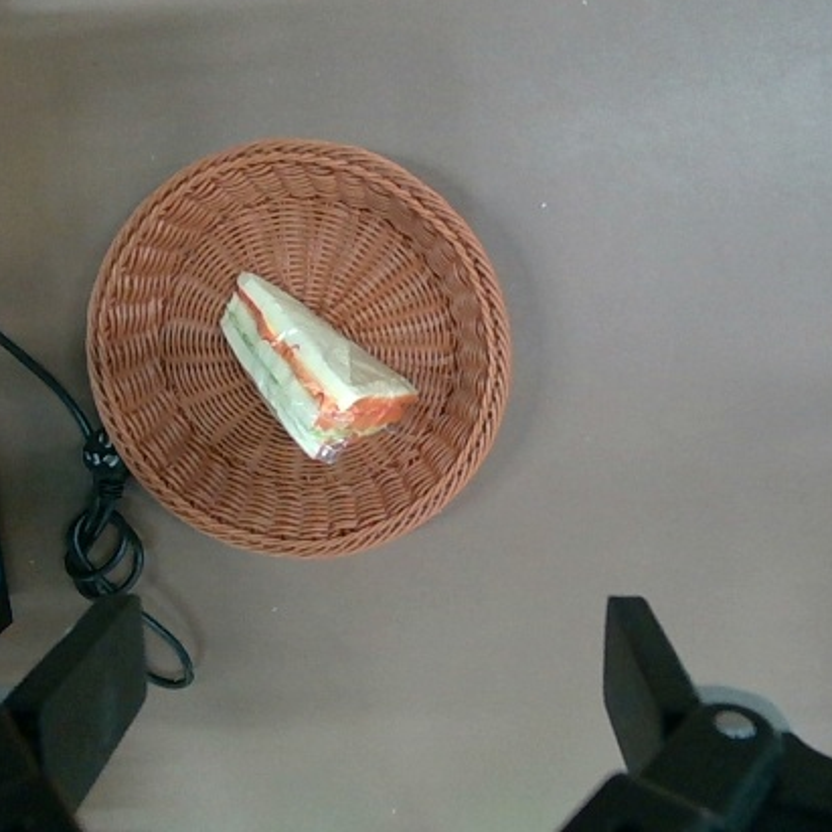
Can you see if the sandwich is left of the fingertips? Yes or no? yes
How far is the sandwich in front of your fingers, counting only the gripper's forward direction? 32.6 centimetres more.
